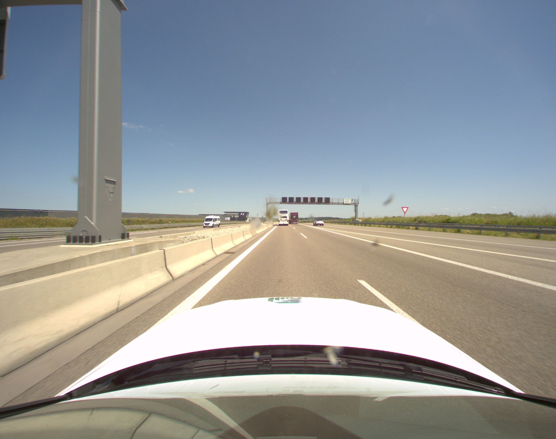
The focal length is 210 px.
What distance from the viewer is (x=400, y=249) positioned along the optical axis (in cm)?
978

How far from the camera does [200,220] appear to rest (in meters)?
62.6

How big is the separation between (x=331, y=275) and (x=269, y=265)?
2.16 m

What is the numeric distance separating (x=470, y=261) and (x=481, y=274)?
195 centimetres

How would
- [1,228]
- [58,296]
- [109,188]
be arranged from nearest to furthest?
[58,296], [109,188], [1,228]

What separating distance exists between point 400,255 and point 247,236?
11.4m

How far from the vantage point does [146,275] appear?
15.2ft

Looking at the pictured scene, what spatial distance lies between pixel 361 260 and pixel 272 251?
414 centimetres

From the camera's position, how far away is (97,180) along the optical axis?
15.2 feet

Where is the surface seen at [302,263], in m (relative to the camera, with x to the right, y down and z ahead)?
(0.71, 1.52, 7.13)

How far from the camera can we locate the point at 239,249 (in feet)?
35.4

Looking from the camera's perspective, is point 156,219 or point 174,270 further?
point 156,219

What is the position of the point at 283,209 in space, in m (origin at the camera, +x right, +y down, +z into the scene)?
(0.33, -2.07, 51.31)

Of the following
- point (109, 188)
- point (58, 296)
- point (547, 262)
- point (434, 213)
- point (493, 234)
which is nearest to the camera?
point (58, 296)

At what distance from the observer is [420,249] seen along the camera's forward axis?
31.2ft

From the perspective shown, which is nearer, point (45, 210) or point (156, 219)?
point (156, 219)

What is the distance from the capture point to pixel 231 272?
19.9 ft

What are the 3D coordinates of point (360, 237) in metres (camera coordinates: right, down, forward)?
(6.13, 1.49, 16.27)

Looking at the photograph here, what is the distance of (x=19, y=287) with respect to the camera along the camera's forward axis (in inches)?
96.1

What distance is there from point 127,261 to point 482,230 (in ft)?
90.4

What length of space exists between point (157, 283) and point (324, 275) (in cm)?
405

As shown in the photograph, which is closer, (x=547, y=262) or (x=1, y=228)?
(x=547, y=262)

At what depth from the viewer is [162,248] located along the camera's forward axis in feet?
18.1
